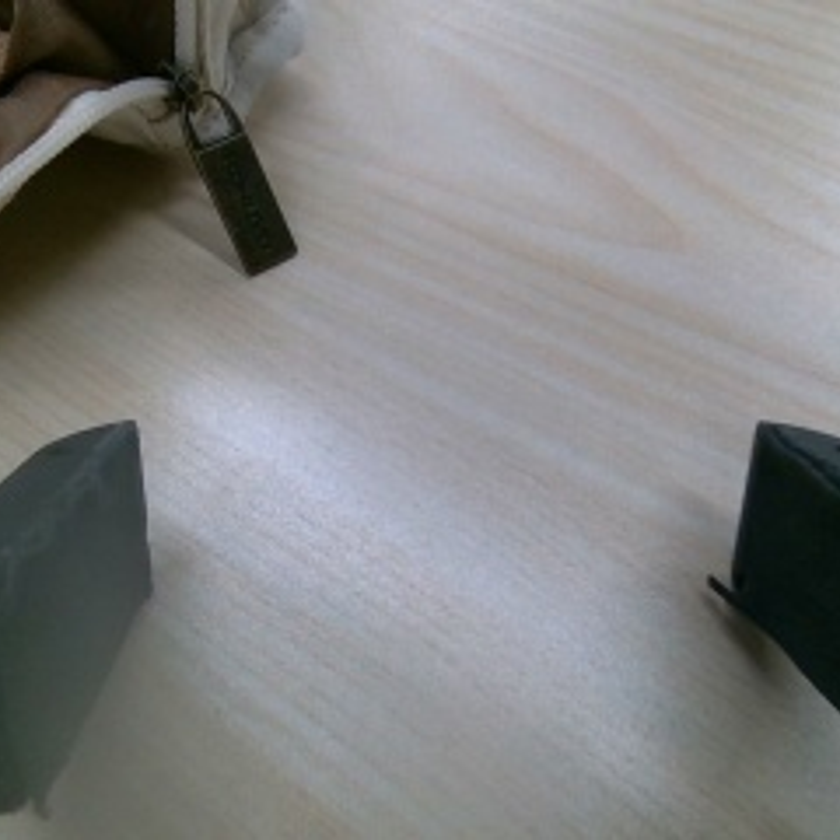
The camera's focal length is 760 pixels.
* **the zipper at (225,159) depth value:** 12.5 cm.
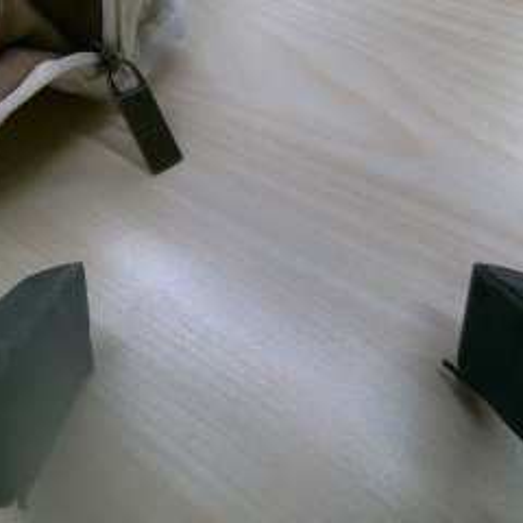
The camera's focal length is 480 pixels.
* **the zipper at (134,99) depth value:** 12.2 cm.
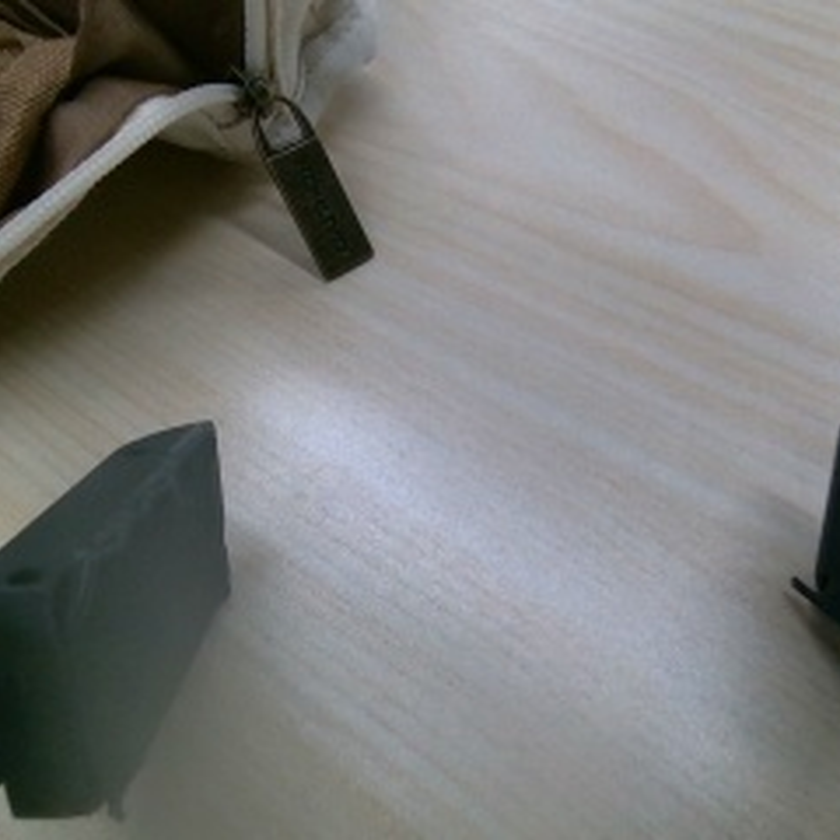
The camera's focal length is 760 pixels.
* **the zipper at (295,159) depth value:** 12.2 cm.
